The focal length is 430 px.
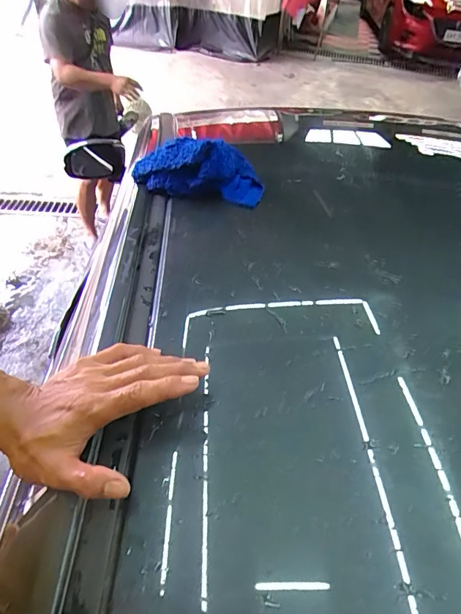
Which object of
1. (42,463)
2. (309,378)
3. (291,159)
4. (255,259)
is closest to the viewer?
(42,463)

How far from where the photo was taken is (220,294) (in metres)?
0.499

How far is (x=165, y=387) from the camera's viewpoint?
334 millimetres

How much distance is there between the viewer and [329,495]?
0.329 meters

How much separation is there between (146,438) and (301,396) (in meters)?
0.143

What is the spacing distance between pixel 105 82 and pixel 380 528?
2435 millimetres

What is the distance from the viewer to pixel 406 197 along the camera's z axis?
4.921 ft

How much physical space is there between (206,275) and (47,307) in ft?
7.654

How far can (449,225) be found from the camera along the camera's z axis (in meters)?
1.531

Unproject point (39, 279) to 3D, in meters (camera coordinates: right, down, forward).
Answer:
(-1.215, -0.174, 2.719)

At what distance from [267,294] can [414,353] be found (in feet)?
0.543

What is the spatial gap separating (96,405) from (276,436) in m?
0.150

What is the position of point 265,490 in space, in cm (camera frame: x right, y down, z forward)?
(2.7, 14.2, 33.1)

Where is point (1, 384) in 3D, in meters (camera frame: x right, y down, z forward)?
(-0.200, 0.068, 0.375)

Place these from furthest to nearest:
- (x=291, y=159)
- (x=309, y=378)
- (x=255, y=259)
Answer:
(x=291, y=159)
(x=255, y=259)
(x=309, y=378)

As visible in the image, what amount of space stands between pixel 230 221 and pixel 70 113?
2.307 metres

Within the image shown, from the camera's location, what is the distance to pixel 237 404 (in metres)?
0.384

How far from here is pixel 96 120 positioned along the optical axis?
248.6 cm

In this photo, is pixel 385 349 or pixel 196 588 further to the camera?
pixel 385 349

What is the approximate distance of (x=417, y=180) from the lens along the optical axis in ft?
4.611

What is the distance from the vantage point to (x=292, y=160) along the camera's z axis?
107.2cm

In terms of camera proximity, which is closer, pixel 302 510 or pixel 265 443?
pixel 302 510

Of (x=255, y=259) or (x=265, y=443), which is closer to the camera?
(x=265, y=443)
